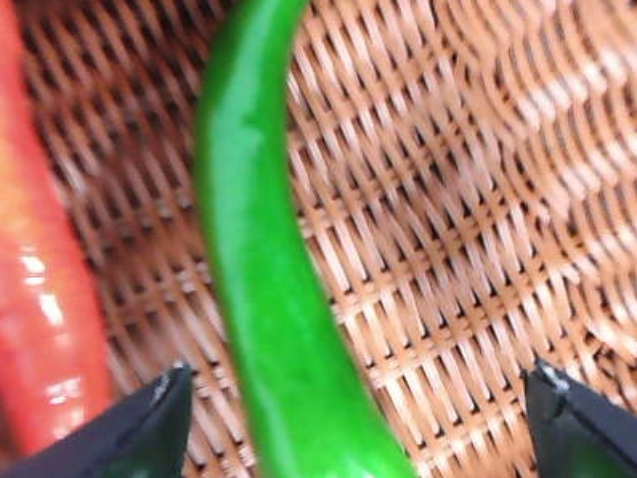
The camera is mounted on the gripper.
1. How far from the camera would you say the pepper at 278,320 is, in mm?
156 millimeters.
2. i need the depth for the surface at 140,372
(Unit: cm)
18.5 centimeters.
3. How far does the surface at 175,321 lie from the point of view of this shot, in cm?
18.7 centimeters.
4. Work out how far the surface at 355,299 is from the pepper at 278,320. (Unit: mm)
37 millimeters.
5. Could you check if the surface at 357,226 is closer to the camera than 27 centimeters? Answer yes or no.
Yes.
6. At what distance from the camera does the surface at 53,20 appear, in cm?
18.9 centimeters.
